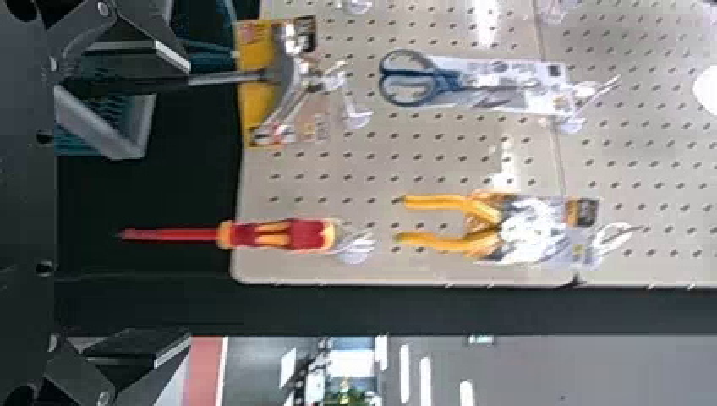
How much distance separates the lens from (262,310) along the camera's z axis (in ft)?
1.364

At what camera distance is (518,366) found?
2512mm

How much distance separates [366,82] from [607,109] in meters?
0.333

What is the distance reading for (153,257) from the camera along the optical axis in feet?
1.378

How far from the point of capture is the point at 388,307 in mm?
424

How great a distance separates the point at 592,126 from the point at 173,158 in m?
0.547

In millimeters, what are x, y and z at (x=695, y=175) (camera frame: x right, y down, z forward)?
(434, -34, 477)

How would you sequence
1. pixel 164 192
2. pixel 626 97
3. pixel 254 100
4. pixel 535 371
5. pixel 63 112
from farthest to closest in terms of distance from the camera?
1. pixel 535 371
2. pixel 626 97
3. pixel 164 192
4. pixel 254 100
5. pixel 63 112

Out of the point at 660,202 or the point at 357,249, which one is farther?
the point at 660,202

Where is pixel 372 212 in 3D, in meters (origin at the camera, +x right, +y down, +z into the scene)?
(0.010, 0.013, 0.439)

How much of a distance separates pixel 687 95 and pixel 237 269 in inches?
25.23

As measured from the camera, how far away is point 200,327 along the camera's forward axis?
407 millimetres

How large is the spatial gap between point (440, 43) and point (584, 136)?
0.760ft

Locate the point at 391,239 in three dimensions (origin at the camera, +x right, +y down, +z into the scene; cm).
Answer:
(3.2, 4.4, 42.8)

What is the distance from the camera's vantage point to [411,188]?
0.450m

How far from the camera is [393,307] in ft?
1.392

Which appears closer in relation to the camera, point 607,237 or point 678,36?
point 607,237

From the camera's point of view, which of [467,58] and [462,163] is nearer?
[462,163]

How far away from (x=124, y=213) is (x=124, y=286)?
8.4cm

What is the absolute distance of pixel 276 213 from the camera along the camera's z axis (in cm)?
42.7

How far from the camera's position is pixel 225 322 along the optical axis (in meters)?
0.410

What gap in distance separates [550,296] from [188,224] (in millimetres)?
438

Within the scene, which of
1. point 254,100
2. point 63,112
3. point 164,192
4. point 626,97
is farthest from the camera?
point 626,97
